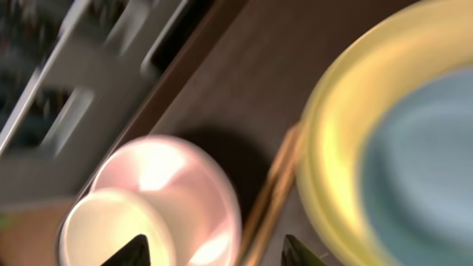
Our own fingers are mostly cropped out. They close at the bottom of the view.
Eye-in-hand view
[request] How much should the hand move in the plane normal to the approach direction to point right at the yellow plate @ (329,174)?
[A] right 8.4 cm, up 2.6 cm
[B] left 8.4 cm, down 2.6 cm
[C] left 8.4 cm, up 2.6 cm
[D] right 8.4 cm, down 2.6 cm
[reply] [D]
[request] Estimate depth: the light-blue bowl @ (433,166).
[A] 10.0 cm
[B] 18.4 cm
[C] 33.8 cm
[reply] [B]
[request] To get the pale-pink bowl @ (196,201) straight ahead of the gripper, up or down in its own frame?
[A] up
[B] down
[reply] [B]
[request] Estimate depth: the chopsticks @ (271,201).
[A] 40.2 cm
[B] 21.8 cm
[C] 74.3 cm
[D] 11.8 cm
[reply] [B]
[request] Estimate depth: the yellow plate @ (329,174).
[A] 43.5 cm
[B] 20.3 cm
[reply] [B]
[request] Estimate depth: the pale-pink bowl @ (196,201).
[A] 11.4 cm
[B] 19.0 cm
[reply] [B]
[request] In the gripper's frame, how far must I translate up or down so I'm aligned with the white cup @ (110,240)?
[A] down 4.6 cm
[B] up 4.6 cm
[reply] [A]
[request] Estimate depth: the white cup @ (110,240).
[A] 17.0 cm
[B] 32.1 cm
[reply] [A]
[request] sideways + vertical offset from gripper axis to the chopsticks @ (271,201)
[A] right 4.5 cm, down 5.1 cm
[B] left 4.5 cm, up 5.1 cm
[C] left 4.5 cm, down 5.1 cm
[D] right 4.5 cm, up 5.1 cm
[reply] [A]
